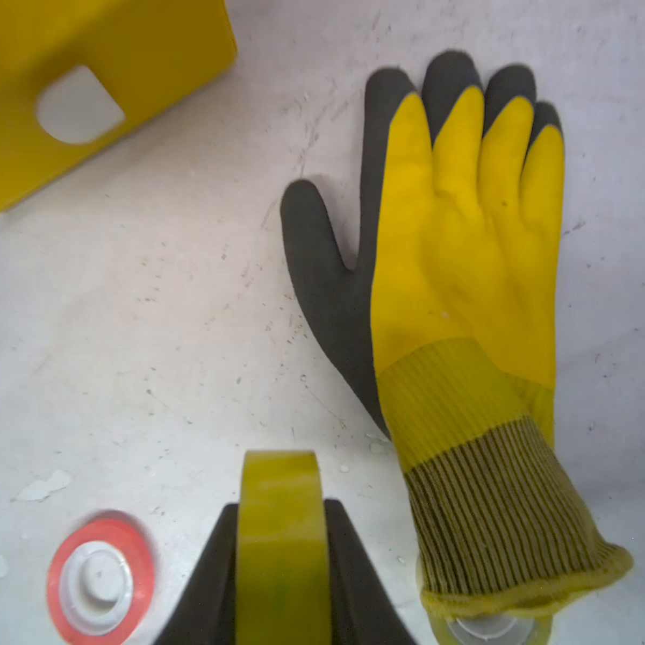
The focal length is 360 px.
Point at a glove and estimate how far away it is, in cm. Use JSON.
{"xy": [434, 328], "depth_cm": 14.6}
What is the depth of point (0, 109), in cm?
17.7
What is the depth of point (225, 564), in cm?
7.1
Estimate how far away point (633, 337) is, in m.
0.170
